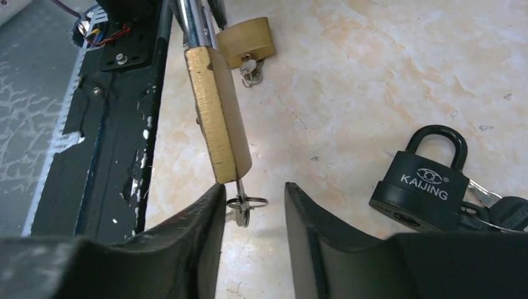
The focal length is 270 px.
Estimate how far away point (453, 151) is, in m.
0.222
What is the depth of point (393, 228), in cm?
20.9
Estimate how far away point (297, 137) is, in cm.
25.7
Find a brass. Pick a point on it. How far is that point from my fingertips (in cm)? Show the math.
Where the fingertips would meet: pixel (256, 188), depth: about 14.9 cm
Brass: pixel (210, 71), depth: about 10.1 cm
Ahead = object depth - fingertip depth = 10.1 - 14.9 = -4.8 cm
Right of the fingertips: about -1.6 cm
Down from the fingertips: about -5.0 cm
Total distance = sqrt(ahead^2 + right^2 + down^2) = sqrt((-4.8)^2 + (-1.6)^2 + (-5.0)^2) = 7.1 cm
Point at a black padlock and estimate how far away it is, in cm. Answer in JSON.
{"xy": [418, 194], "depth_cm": 18.9}
